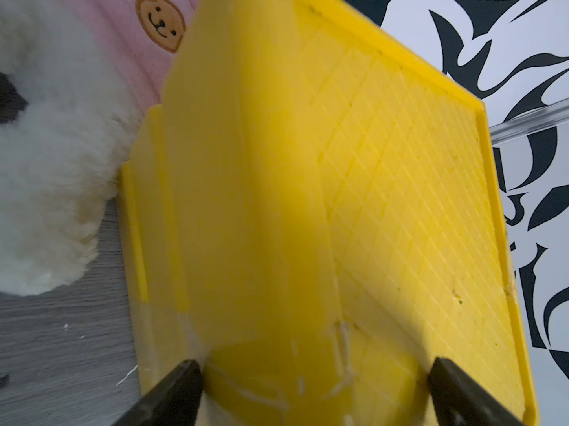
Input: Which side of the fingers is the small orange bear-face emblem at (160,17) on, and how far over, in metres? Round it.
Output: 0.10 metres to the left
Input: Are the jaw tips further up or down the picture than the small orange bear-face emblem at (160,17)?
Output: down
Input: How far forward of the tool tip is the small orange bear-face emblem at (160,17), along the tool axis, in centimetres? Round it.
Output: 15 centimetres
